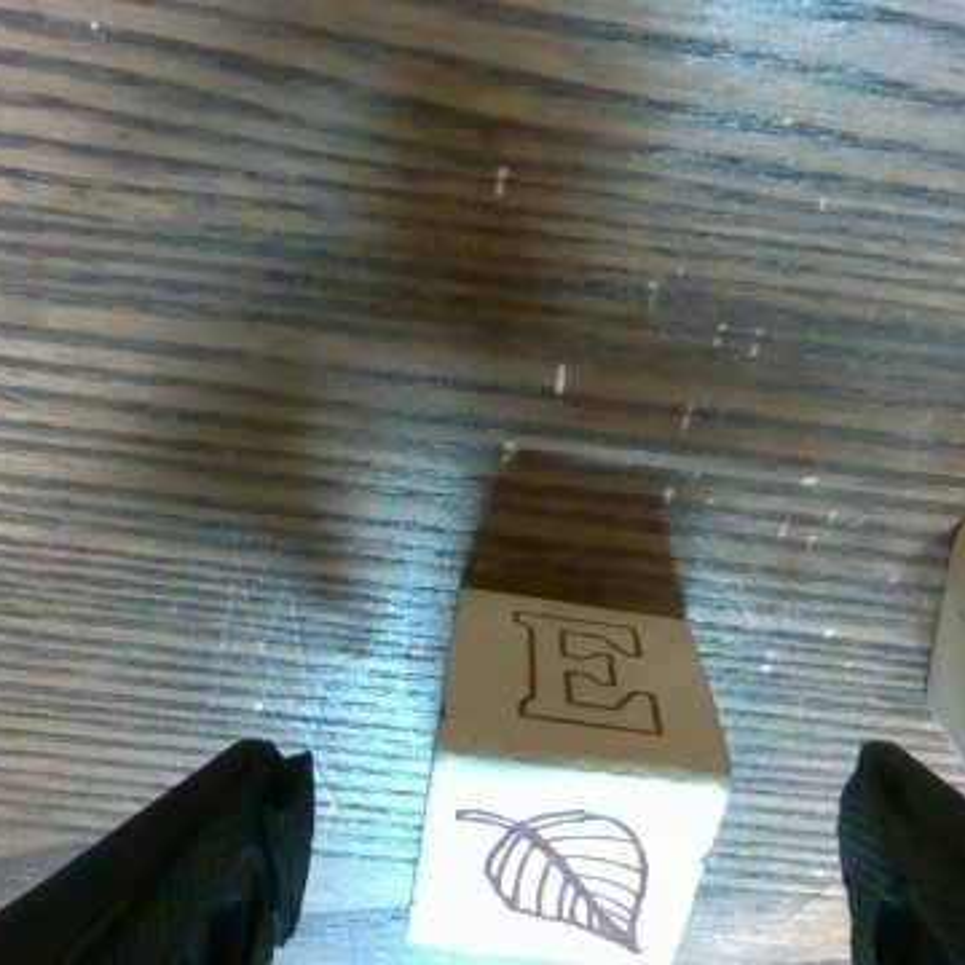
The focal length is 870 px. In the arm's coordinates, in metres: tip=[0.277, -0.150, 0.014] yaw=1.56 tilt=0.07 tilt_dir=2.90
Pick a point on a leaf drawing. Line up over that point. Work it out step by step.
Leaf drawing: at (569, 861)
Spot straight below the gripper: (538, 793)
Error right in the picture ≈ 0.003 m
Error up in the picture ≈ -0.001 m
Picture right, in the arm's axes = (cos(yaw), sin(yaw)) = (cos(1.56), sin(1.56)) = (0.011, 1.000)
Picture up, in the arm's axes = (-sin(yaw), cos(yaw)) = (-1.000, 0.011)
Move = error right × picture right + error up × picture up = 0.003 × (0.011, 1.000) + (-0.001) × (-1.000, 0.011) = (0.001, 0.003) m
New position = tip + move = (0.277, -0.150) + (0.001, 0.003) = (0.278, -0.147) m
Length of the move = √(0.001² + 0.003²) = 0.003 m
Lined up before the move (within 0.02 m)? 0.003 < 0.02, so yes
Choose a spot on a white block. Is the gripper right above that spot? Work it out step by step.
White block: at (580, 781)
Spot straight below the gripper: (538, 793)
Error right in the picture ≈ 0.004 m
Error up in the picture ≈ 0.009 m
Picture right, in the arm's axes = (cos(yaw), sin(yaw)) = (cos(1.56), sin(1.56)) = (0.011, 1.000)
Picture up, in the arm's axes = (-sin(yaw), cos(yaw)) = (-1.000, 0.011)
Move = error right × picture right + error up × picture up = 0.004 × (0.011, 1.000) + 0.009 × (-1.000, 0.011) = (-0.009, 0.004) m
New position = tip + move = (0.277, -0.150) + (-0.009, 0.004) = (0.268, -0.146) m
Length of the move = √((-0.009)² + 0.004²) = 0.010 m
Lined up (within 0.02 m)? 0.010 < 0.02, so yes
